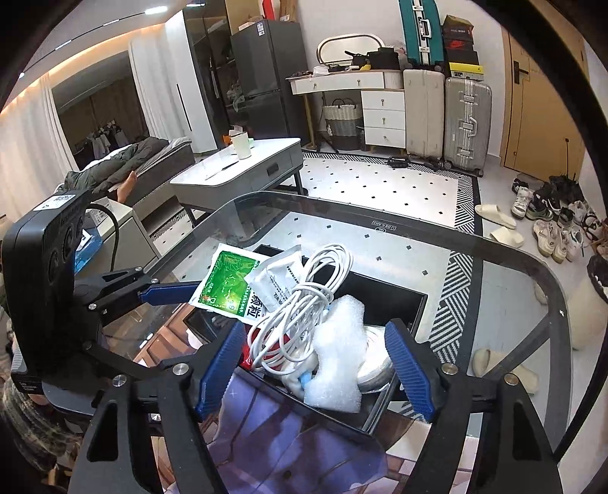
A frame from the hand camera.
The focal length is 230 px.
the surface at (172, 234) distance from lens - 53.6 in.
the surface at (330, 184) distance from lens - 57.1 in.
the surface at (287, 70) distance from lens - 62.5 in.
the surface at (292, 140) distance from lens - 45.2 in.
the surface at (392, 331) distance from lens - 4.1 in.
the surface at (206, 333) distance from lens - 7.5 in.
